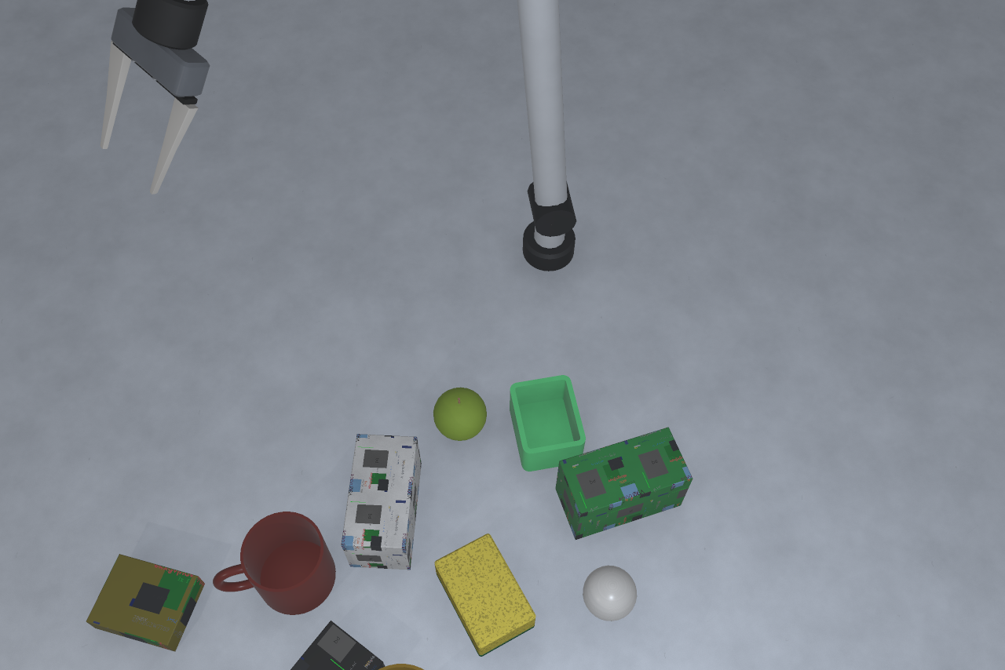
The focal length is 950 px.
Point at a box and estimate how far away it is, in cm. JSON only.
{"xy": [382, 502], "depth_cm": 100.8}
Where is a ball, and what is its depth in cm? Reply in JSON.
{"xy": [609, 593], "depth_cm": 97.8}
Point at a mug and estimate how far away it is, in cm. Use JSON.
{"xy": [283, 564], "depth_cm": 104.4}
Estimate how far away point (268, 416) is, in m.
1.14
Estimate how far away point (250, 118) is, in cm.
139.1
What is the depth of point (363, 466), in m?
1.03
